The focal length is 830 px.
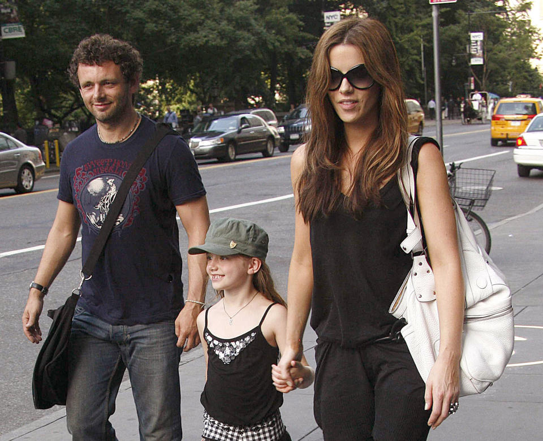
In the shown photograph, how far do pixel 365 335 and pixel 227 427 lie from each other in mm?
834

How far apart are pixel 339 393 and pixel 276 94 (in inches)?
2397

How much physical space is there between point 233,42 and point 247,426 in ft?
117

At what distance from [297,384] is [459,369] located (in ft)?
1.85

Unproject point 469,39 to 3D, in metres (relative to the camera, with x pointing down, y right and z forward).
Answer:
(-15.37, 16.80, 69.94)

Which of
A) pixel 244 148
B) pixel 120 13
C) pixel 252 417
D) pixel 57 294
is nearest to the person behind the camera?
pixel 252 417

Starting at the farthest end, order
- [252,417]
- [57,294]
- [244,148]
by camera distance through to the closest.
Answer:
1. [244,148]
2. [57,294]
3. [252,417]

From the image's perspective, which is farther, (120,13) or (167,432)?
(120,13)

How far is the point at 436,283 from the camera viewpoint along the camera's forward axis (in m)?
2.28

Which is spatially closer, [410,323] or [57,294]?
[410,323]

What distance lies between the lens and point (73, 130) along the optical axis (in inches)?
1268

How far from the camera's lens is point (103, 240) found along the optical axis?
305 centimetres

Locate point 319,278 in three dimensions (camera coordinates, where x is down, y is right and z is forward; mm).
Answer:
(175, 144, 2484)

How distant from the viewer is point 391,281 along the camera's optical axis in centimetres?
236

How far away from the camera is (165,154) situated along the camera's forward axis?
10.2 feet

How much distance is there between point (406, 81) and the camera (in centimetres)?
6078

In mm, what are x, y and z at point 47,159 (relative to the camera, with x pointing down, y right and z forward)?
(-2074, -7581, 27891)

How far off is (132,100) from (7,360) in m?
3.24

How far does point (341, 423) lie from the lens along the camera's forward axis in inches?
95.0

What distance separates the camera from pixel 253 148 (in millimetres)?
27141

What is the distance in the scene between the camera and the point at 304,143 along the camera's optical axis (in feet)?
8.90

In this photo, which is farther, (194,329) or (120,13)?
(120,13)

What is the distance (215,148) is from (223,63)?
1454 cm
